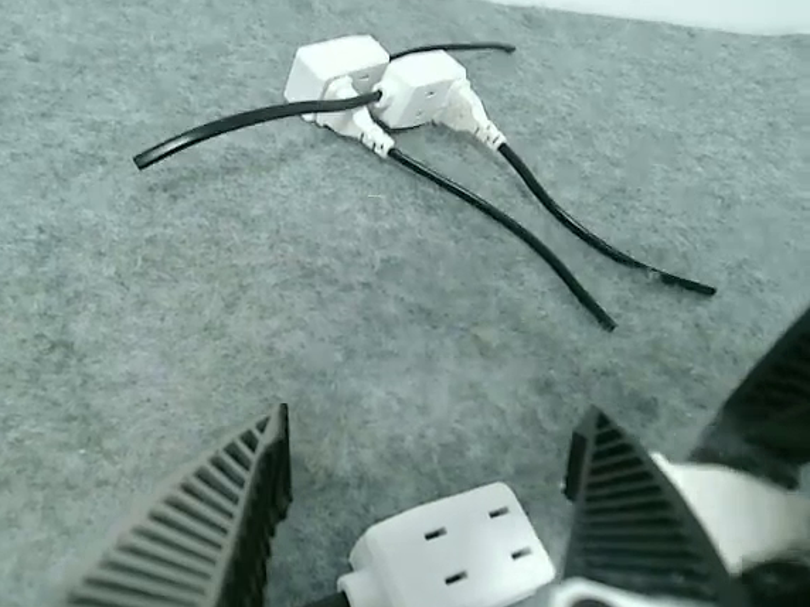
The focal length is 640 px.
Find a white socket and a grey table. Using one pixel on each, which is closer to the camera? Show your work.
White socket: pixel (449, 559), depth ≈ 16.8 cm
Grey table: pixel (118, 256), depth ≈ 22.8 cm
Depths: 16.8 < 22.8
Answer: white socket
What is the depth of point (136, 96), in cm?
28.9
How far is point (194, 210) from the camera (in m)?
0.253
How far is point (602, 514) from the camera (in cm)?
9.8
